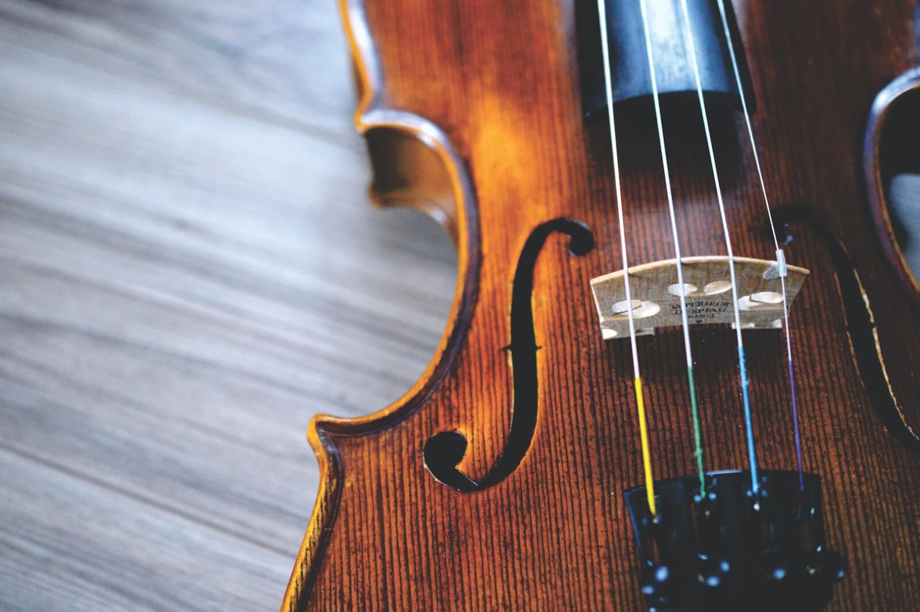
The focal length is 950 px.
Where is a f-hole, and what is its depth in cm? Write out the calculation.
Position in the image: (522, 370)
Endpoints: (465, 490), (568, 219)
Span in the image = sqrt((568 - 465)^2 + (490 - 219)^2) = 290 px
True span ≈ 5.9 cm
Depth = focal length * true span / span in the image = 950 * 5.9 / 290 = 19.3 cm
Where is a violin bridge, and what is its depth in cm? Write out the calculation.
Position in the image: (697, 294)
Endpoints: (594, 302), (800, 285)
Span in the image = sqrt((800 - 594)^2 + (302 - 285)^2) = 207 px
True span ≈ 4.0 cm
Depth = focal length * true span / span in the image = 950 * 4.0 / 207 = 18.4 cm
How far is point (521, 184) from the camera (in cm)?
21.4
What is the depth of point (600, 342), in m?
0.19
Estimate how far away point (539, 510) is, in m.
0.18
